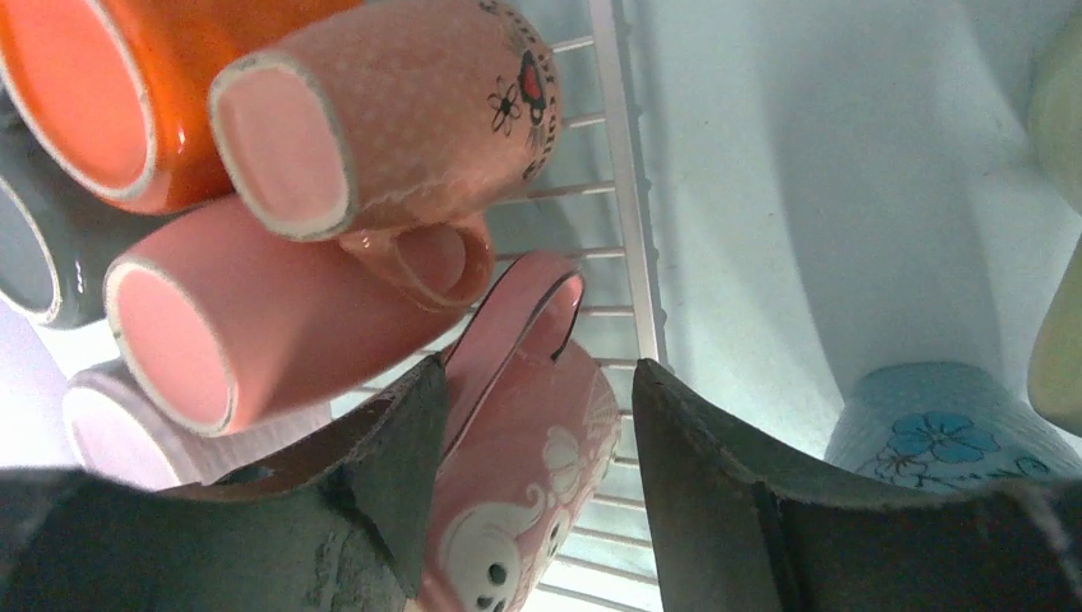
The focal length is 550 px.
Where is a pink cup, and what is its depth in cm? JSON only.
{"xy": [257, 321], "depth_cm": 15.0}
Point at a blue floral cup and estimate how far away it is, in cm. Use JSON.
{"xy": [937, 434], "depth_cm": 15.3}
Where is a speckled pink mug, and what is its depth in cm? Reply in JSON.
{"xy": [531, 436], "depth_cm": 17.3}
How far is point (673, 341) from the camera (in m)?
0.252
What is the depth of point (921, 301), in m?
0.200
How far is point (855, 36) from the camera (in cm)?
17.8
